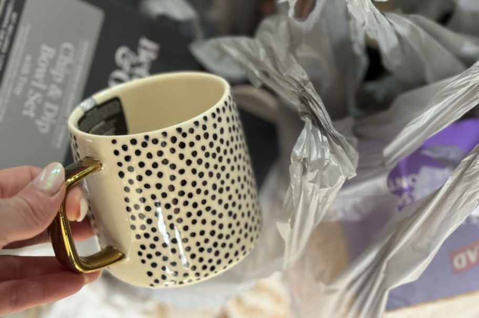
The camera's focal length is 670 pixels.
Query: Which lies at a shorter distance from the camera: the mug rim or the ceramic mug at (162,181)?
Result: ceramic mug
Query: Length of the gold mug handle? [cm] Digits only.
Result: 5.5
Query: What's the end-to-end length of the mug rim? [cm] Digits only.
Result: 9.2
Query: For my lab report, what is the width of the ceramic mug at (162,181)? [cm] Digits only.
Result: 9.9
